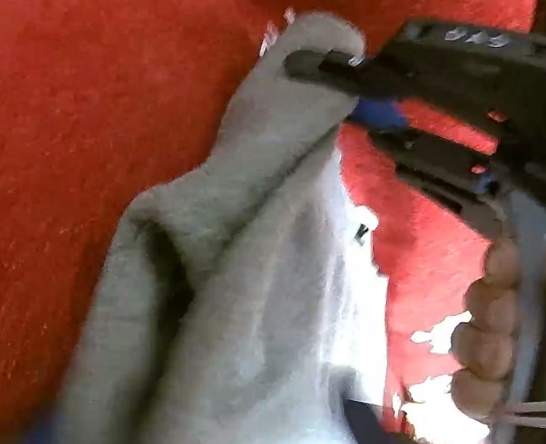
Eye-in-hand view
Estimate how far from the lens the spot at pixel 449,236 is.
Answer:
47.0 centimeters
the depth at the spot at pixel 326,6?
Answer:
28.8 centimeters
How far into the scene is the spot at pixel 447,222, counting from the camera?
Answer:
45.0 centimeters
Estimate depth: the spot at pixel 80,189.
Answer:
11.8 centimeters
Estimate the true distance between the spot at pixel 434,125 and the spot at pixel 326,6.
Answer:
14.6 centimeters
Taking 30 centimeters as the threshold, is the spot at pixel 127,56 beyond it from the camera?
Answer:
no
